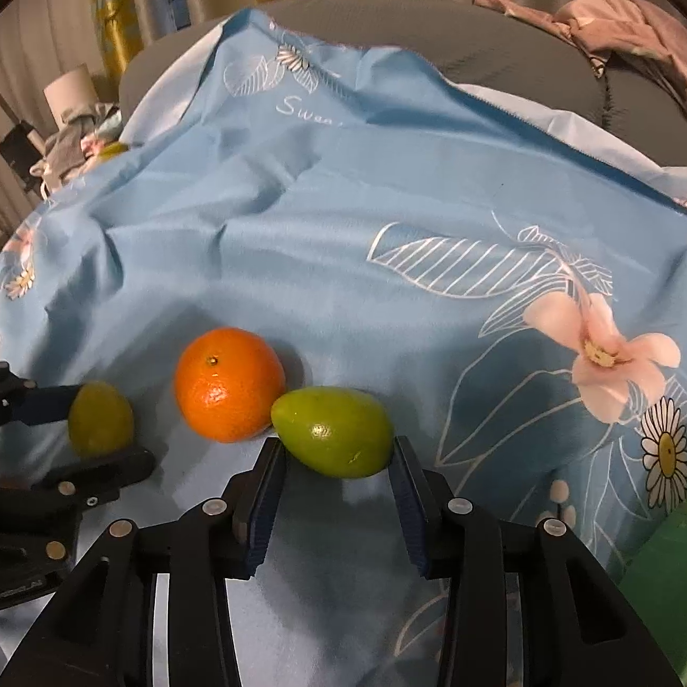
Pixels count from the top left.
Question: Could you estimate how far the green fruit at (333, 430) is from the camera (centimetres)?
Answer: It's roughly 10.4 centimetres from the lens.

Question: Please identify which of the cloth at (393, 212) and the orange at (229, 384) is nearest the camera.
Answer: It's the orange.

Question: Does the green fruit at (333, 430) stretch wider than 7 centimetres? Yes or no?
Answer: No.

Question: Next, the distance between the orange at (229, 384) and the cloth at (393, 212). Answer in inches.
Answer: That's roughly 6.2 inches.

